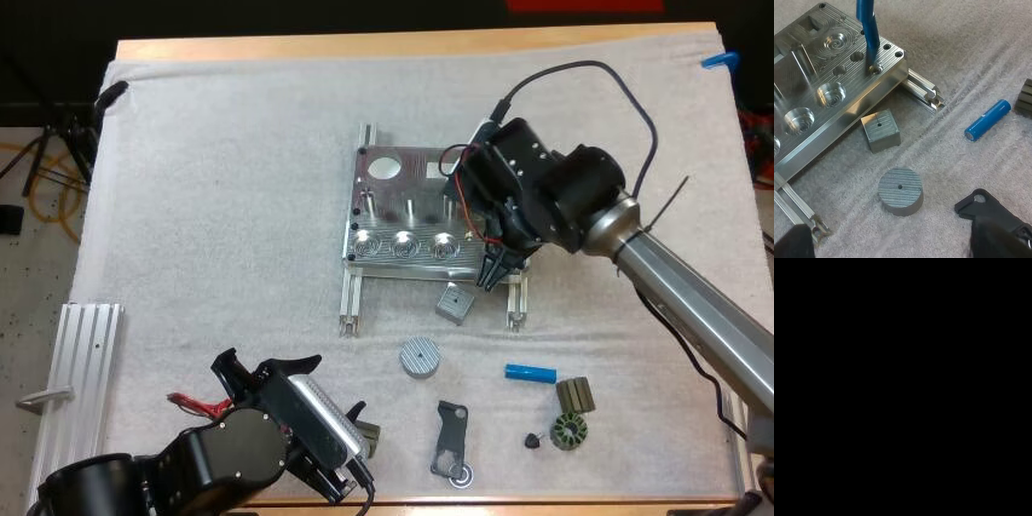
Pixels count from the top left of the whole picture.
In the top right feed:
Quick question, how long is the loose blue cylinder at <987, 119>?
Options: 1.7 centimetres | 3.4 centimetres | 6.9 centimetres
6.9 centimetres
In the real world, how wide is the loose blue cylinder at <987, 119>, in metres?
0.018 metres.
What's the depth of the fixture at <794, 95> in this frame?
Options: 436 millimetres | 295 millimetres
436 millimetres
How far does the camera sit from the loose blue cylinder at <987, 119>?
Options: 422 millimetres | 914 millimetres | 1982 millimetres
422 millimetres
